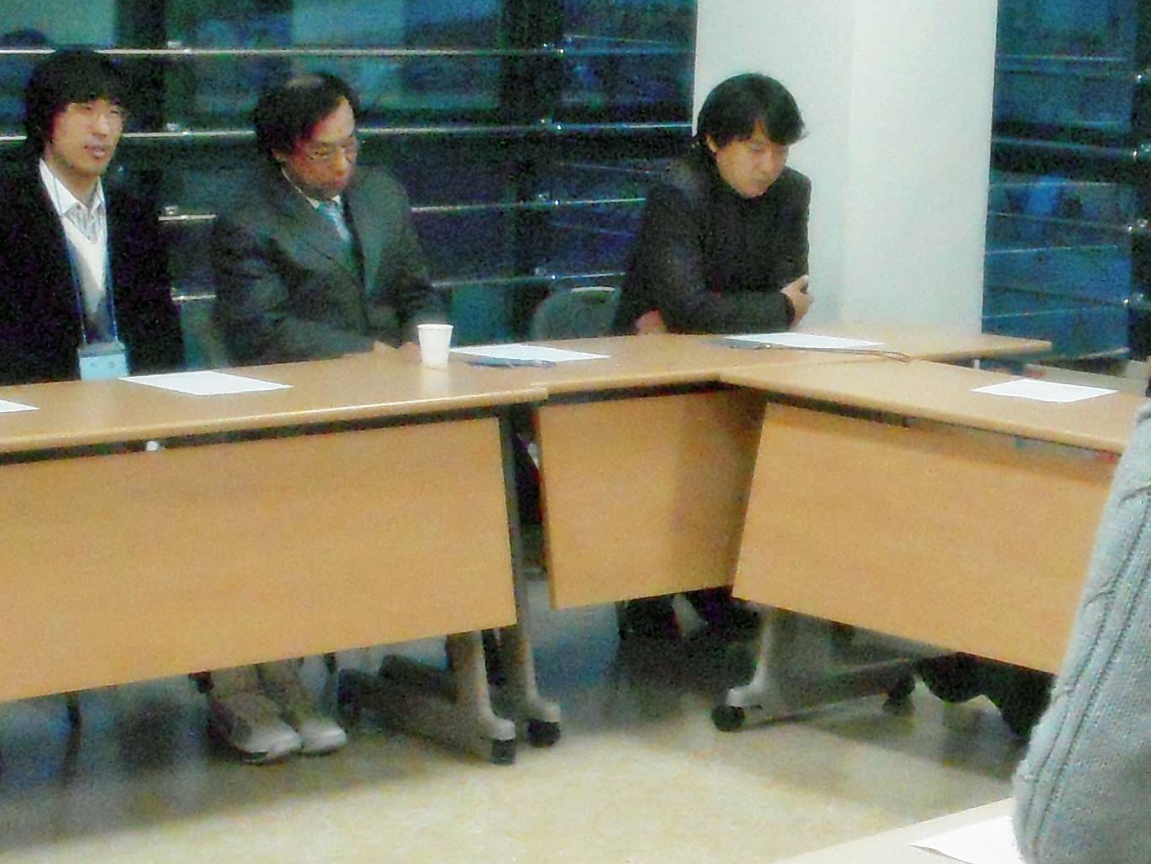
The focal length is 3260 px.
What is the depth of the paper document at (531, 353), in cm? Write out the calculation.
Endpoints: (452, 354), (609, 354)
Physical size ≈ 33.6 cm
Size in pixels = 609 − 452 = 157 px
Depth = focal length × physical size / size in pixels = 3260 × 33.6 / 157 = 697.7 cm
